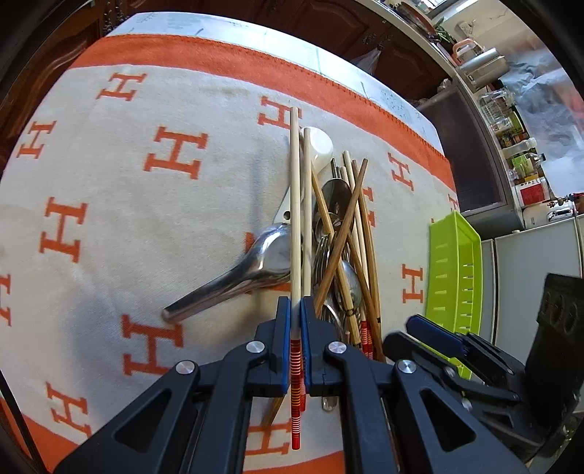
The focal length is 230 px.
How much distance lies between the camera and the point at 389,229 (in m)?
0.231

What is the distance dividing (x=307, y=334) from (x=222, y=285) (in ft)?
0.214

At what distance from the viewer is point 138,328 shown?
11.9 cm

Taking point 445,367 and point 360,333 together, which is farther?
point 360,333

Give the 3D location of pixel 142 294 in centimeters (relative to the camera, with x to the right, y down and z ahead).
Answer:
(-10.0, 3.2, 12.5)

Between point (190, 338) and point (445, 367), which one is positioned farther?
point (190, 338)

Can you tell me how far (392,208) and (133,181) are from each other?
0.854 ft

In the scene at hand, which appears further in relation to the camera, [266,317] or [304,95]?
[304,95]

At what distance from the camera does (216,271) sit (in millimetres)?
150

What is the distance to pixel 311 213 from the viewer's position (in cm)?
15.7

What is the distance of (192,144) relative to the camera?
15.6 cm

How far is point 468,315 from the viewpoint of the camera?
9.98 inches

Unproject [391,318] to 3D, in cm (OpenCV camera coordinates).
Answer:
(10.7, 7.6, 21.3)

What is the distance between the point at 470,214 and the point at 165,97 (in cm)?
81.8

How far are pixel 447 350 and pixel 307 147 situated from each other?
20.3 cm

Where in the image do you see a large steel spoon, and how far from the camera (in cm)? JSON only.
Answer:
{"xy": [255, 265], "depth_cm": 13.7}

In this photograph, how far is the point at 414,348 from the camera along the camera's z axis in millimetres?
111

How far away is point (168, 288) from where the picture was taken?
13.4 cm
